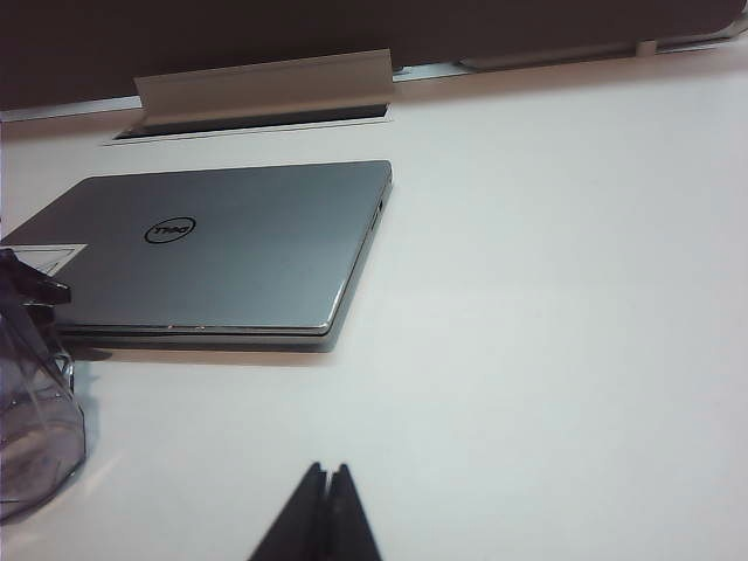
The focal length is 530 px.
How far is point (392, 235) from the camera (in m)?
0.411
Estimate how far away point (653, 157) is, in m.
0.450
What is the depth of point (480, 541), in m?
0.210
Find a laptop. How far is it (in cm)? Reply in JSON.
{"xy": [248, 256], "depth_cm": 37.5}
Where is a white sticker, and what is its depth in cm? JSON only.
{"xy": [48, 260], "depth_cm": 41.4}
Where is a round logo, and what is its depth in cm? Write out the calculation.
Location: (172, 228)
Endpoints: (145, 238), (194, 222)
Apparent size = √((194 - 145)² + (238 - 222)²) = 52 px
Actual size ≈ 4.0 cm
Depth = focal length · actual size / apparent size = 530 · 4.0 / 52 = 40.8 cm
